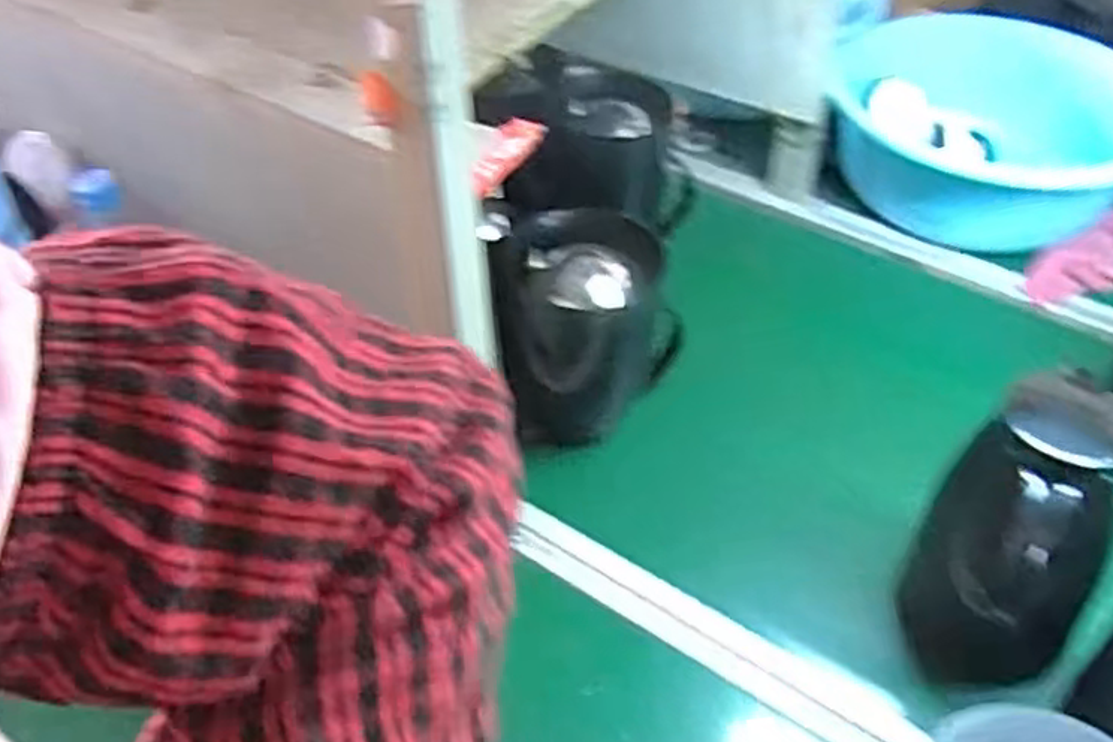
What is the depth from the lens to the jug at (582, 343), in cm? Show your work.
Opposite edges: (582, 209), (582, 448)
Actual size parallel to the image plane ≈ 20.7 cm
Apparent size = 448 - 209 = 239 px
Focal length ≈ 980 px
Depth = focal length * actual size / apparent size = 980 * 20.7 / 239 = 84.9 cm
